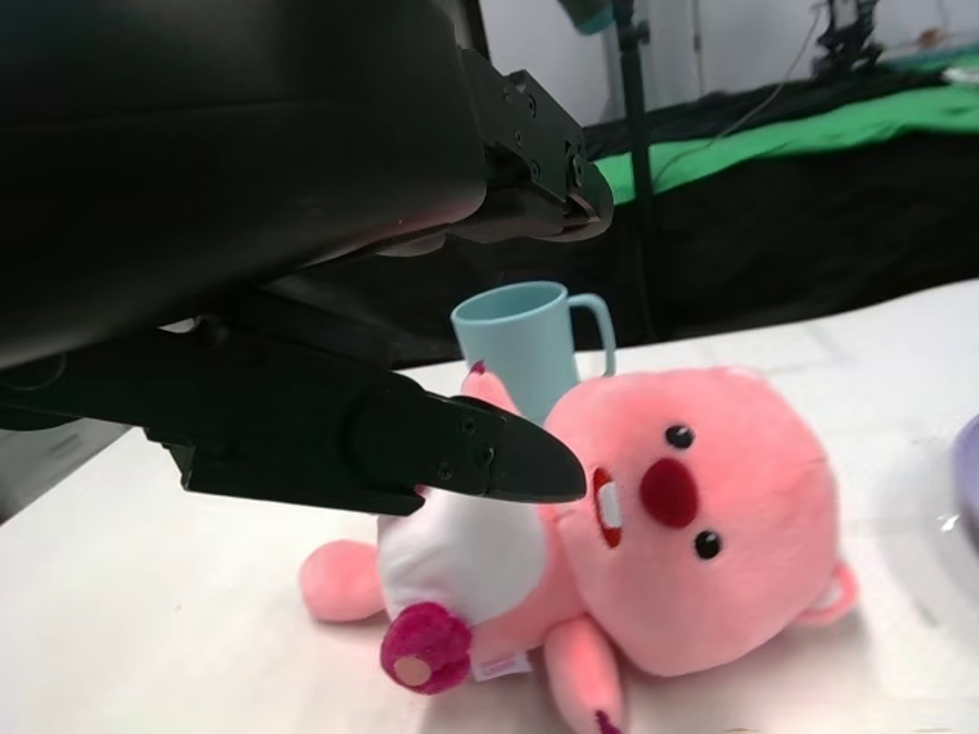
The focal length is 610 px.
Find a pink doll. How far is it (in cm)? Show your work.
Location: (695, 551)
Edge pixels: (384, 668), (818, 445)
Size in the image = sqrt((818 - 384)^2 + (668 - 445)^2) = 488 px
Actual size: about 17.2 cm
Depth = focal length * actual size / size in the image = 610 * 17.2 / 488 = 21.5 cm
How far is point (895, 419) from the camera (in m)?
0.38
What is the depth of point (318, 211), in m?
0.07
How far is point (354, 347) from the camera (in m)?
0.10
